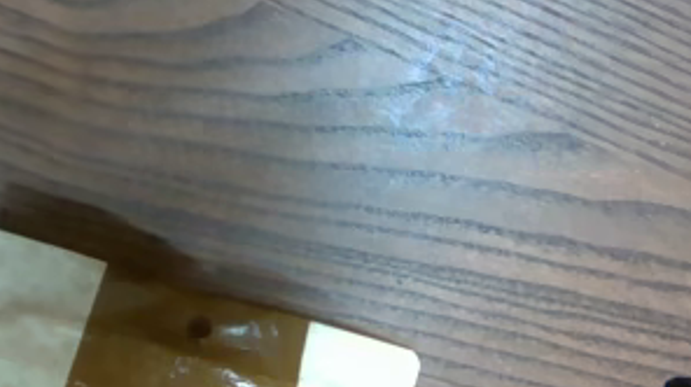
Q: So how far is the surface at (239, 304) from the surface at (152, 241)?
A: 3.6 cm
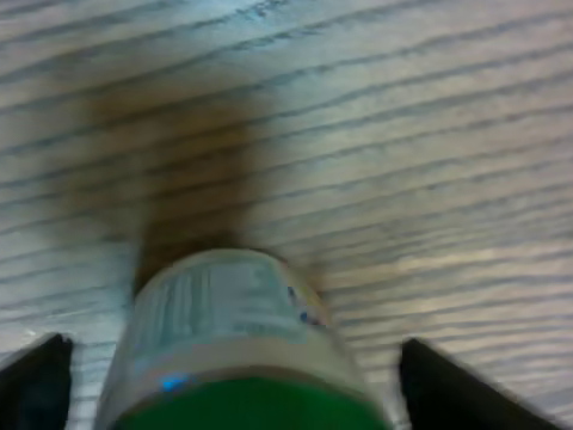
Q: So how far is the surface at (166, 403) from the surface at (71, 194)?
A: 7.3 cm
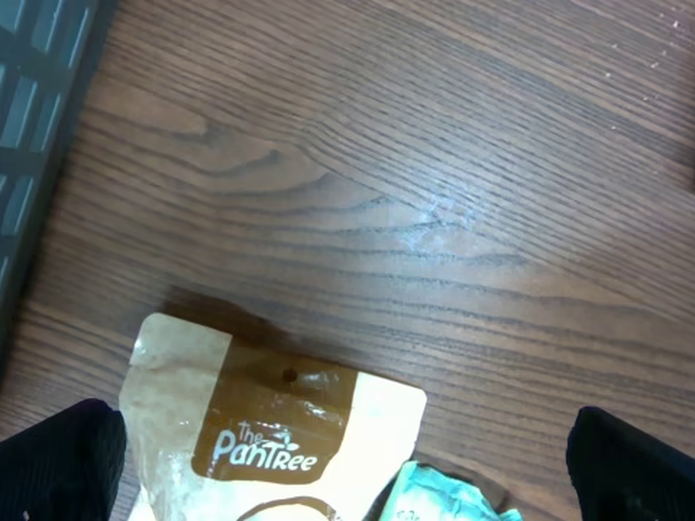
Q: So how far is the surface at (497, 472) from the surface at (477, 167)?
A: 17.6 cm
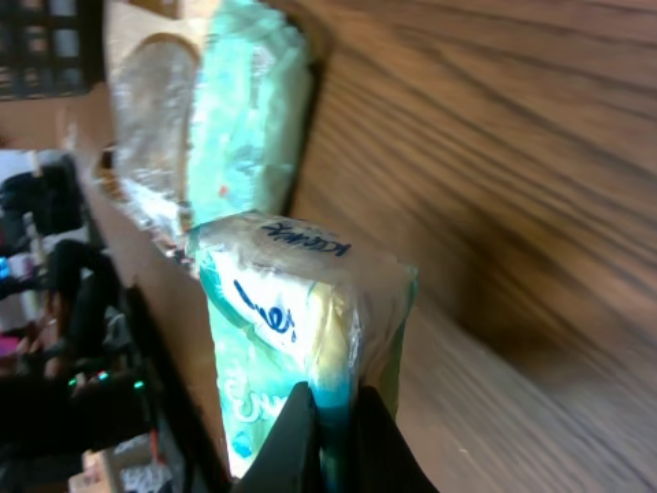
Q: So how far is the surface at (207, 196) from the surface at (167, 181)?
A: 6.0 cm
